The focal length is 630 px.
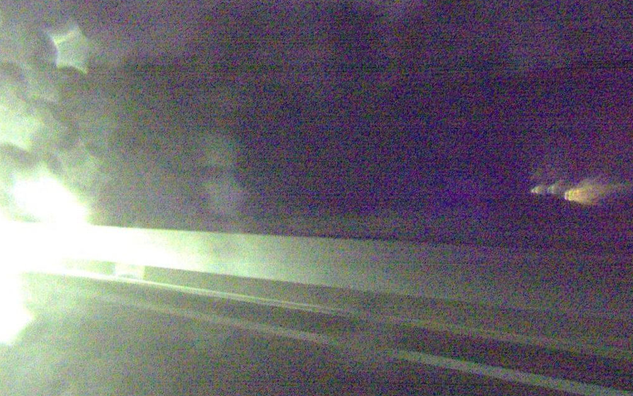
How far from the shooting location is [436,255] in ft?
23.5

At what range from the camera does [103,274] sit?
10745mm

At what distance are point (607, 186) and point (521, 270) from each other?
90.7 feet

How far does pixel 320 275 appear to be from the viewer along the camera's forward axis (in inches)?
318

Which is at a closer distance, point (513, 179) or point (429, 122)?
point (513, 179)

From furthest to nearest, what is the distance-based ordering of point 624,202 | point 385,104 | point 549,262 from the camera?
point 385,104 → point 624,202 → point 549,262

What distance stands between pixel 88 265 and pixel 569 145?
27.8 metres

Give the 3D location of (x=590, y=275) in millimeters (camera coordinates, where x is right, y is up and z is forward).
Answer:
(2573, -710, 6230)

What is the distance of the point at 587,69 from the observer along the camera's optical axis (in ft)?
136

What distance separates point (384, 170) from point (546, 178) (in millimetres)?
8869

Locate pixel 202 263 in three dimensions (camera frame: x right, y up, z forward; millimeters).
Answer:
(-1743, -968, 9459)

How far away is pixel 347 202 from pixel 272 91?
1911 centimetres

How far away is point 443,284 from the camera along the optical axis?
7098 mm

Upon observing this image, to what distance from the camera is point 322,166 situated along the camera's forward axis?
41.4 meters

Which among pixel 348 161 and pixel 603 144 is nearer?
pixel 603 144

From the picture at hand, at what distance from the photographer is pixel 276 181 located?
144ft

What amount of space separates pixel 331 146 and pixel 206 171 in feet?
40.6

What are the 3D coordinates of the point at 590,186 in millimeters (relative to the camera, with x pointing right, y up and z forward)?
(12758, 509, 30821)

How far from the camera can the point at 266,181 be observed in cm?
4528

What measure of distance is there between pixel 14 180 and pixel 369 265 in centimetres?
6967

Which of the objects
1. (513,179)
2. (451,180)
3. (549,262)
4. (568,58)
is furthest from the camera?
(568,58)

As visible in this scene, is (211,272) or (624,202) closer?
(211,272)

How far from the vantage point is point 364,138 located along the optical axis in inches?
1651
